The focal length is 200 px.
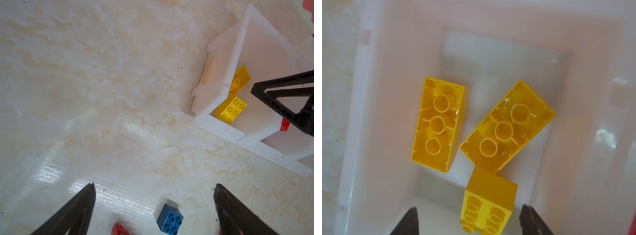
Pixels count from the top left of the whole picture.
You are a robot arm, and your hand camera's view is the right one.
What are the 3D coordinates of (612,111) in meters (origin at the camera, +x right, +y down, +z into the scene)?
(0.048, -0.002, 0.075)

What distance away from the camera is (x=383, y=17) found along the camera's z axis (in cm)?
9.1

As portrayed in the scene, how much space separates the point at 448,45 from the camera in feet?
0.538

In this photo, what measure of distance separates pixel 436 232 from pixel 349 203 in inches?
2.84

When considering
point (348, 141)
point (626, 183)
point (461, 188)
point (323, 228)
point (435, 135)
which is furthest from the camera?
point (323, 228)

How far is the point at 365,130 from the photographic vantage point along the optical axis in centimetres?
10.1

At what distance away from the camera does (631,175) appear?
76mm

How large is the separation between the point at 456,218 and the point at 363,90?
0.419 feet

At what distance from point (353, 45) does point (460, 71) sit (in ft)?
0.368

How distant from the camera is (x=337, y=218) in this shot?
11.2 cm

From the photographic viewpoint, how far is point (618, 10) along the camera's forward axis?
7.0 centimetres

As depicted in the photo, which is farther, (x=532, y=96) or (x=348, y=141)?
(x=532, y=96)

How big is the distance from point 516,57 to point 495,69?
0.059 feet

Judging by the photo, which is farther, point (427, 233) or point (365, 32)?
point (427, 233)

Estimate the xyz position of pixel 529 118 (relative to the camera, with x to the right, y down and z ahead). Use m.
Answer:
(0.033, 0.000, 0.135)

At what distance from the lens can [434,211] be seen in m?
0.175

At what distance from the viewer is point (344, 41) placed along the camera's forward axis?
0.186m
